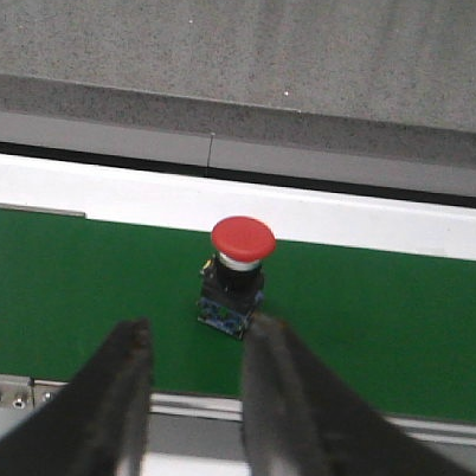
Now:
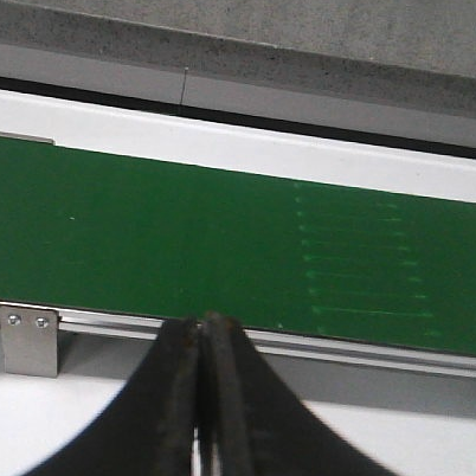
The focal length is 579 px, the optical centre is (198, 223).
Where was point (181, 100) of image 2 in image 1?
[209, 162]
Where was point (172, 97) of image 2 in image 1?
[200, 160]
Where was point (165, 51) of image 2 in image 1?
[191, 118]
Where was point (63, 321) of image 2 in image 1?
hidden
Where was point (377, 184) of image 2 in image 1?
[407, 241]
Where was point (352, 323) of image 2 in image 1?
[389, 398]
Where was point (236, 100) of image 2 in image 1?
[262, 161]
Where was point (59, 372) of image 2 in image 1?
hidden
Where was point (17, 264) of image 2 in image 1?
[51, 341]
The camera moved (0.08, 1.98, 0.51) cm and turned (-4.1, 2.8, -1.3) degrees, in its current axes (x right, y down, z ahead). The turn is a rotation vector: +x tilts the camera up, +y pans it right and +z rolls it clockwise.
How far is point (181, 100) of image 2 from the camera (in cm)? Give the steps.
In image 1: (209, 162)
Lens distortion: small
With the camera's turn undone = (209, 162) rotated by (4.1, -2.8, 1.3) degrees = (183, 120)
Disparity in y = 120 - 100 = 20 px
Pixels from centre = 120 - 223 = -103 px
Depth = (focal length · move down - pixels from centre · move ahead) / disparity = (579 · 1.98 - (-103) · 0.51) / 20 = (1146.42 - (-52.53)) / 20 = 1198.95 / 20 = 59.9 cm
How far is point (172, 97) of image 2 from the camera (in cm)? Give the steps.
In image 1: (200, 160)
Lens distortion: small
With the camera's turn undone = (200, 160) rotated by (4.1, -2.8, 1.3) degrees = (173, 117)
Disparity in y = 117 - 97 = 20 px
Pixels from centre = 117 - 223 = -106 px
Depth = (focal length · move down - pixels from centre · move ahead) / disparity = (579 · 1.98 - (-106) · 0.51) / 20 = (1146.42 - (-54.06)) / 20 = 1200.48 / 20 = 60.0 cm
